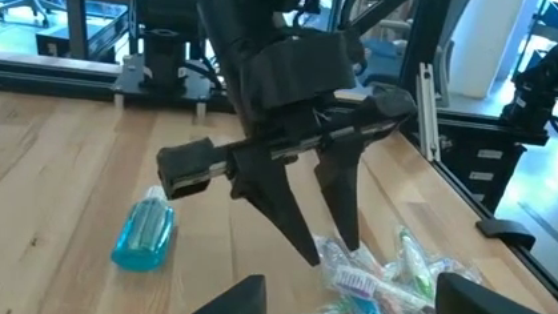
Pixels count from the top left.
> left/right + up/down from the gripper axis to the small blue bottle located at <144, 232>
left by 14.1 cm / down by 6.7 cm
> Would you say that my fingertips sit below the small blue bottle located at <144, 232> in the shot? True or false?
true
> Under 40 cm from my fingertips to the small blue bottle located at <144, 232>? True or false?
true
